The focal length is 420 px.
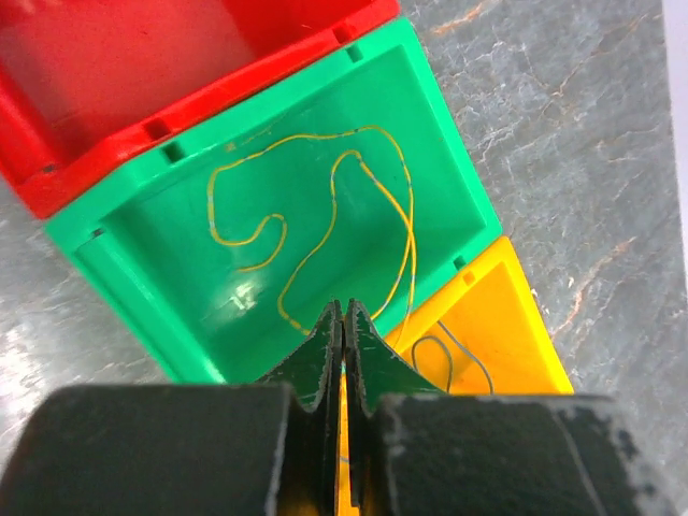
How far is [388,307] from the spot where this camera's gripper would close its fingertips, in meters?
0.056

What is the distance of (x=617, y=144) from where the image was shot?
0.393m

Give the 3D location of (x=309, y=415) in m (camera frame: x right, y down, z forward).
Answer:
(-0.004, 0.016, 0.043)

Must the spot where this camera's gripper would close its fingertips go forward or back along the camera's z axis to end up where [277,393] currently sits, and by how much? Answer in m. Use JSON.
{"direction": "back", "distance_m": 0.115}

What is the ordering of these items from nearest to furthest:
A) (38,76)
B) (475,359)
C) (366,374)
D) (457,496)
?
1. (457,496)
2. (366,374)
3. (38,76)
4. (475,359)

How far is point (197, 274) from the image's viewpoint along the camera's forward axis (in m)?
0.232

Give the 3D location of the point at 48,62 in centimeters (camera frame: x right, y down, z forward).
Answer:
(-14.2, -9.2, 19.6)

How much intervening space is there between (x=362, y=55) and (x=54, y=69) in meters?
0.146

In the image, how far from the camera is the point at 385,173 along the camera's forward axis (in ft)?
0.879

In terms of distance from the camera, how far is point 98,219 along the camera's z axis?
0.545ft

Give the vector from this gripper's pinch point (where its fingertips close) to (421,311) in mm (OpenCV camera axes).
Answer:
(37, 6, 57)

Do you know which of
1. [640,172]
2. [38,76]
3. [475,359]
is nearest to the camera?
[38,76]

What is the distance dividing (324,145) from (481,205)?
103mm

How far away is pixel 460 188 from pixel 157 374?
19.1 centimetres

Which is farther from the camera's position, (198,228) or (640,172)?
(640,172)

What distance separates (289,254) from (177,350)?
88 mm

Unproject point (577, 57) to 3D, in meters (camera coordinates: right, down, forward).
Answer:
(0.198, -0.175, 0.363)

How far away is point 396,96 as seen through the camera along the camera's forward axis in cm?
21.5

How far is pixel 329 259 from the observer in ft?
0.875

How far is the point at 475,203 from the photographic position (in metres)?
0.217

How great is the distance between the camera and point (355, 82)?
0.235 m

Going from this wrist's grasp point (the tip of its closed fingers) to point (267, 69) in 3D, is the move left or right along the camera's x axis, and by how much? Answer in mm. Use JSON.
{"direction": "left", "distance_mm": 31}

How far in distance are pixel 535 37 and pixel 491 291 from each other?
229 mm

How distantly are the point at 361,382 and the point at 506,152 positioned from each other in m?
0.298

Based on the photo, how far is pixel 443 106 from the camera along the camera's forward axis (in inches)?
8.03

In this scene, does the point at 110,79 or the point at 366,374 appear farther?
the point at 110,79
